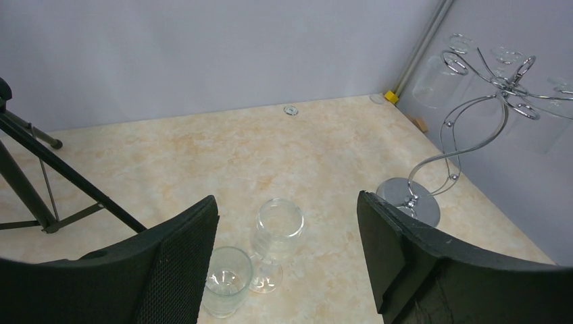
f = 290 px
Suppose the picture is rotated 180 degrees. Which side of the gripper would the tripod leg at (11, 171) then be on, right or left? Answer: right
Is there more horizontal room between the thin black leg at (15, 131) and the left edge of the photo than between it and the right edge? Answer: no
